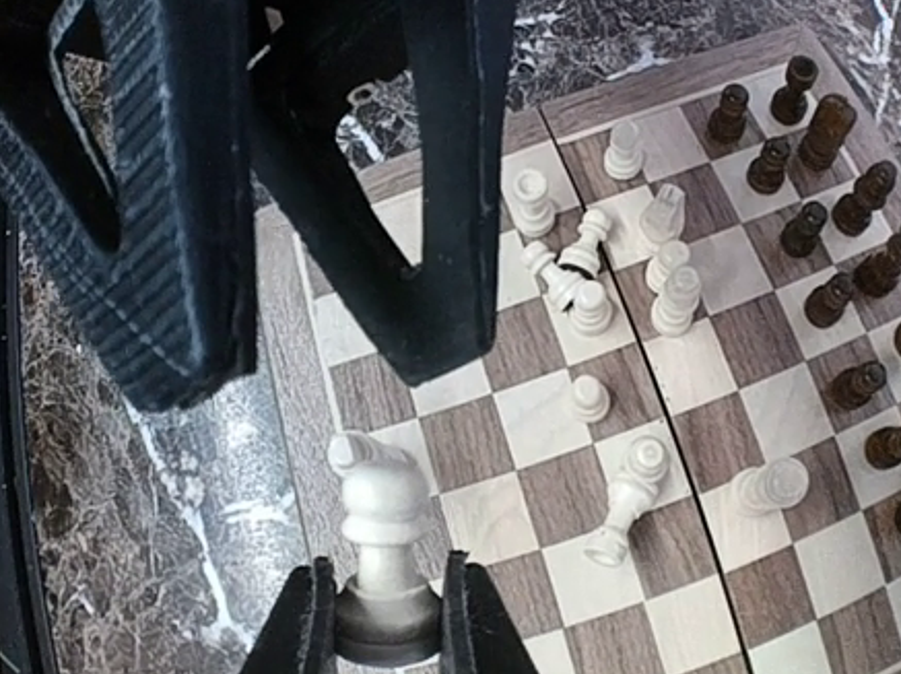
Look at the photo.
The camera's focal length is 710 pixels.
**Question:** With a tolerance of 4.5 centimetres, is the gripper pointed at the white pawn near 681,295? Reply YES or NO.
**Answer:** NO

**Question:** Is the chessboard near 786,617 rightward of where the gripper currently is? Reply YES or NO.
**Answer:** YES

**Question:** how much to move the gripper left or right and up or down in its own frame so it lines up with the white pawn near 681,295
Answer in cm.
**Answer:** The alignment correction needed for the white pawn near 681,295 in gripper coordinates is 10.4 centimetres right and 3.3 centimetres down.

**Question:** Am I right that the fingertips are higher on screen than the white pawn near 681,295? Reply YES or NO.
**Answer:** NO.

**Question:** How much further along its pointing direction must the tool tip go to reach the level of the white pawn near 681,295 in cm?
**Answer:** About 14.1 centimetres along the axis.

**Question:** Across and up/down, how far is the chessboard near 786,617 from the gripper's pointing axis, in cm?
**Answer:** The gripper should go 14.0 centimetres right and 11.8 centimetres down.

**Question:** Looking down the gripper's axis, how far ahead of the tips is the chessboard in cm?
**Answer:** Close to 5.7 centimetres.

